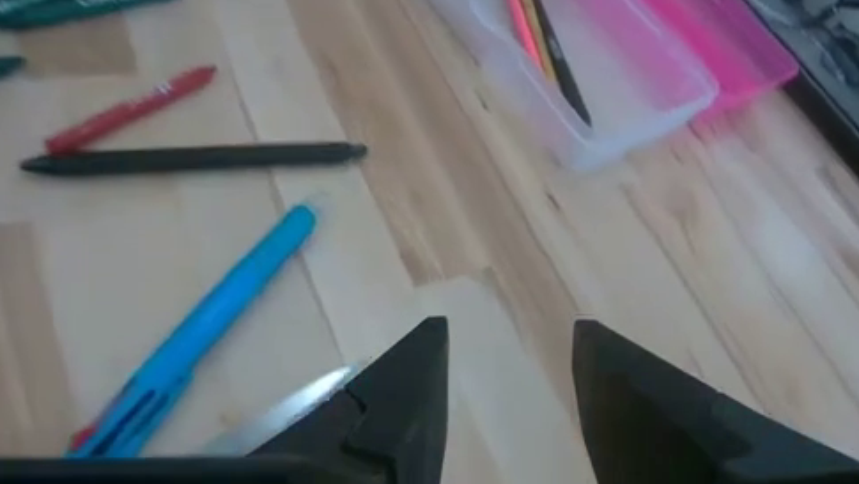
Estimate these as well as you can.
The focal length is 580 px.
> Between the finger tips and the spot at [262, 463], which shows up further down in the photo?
the spot at [262, 463]
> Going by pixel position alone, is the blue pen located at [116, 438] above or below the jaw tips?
below
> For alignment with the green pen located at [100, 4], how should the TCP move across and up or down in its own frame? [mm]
191 mm left, 66 mm up
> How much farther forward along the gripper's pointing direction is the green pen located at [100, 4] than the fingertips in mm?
212 mm
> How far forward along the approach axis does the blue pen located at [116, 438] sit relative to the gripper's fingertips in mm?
57 mm
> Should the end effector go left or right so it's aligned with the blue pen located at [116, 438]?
left
